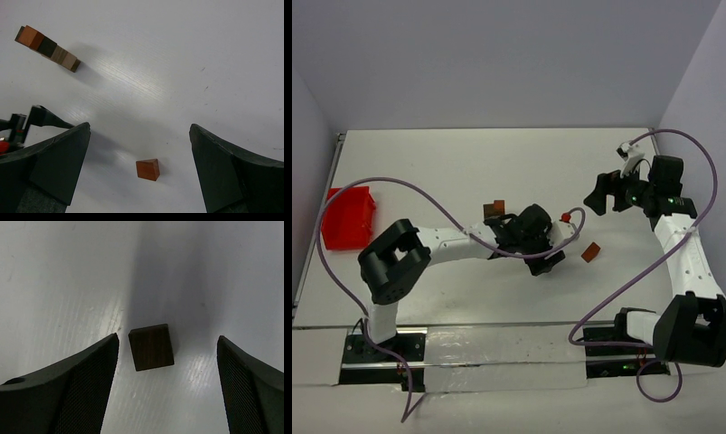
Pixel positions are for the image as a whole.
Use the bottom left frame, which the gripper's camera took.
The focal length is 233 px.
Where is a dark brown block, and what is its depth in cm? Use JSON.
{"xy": [151, 347], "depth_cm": 17.3}
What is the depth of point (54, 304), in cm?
17.9
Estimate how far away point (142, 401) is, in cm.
19.4
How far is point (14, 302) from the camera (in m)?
0.18
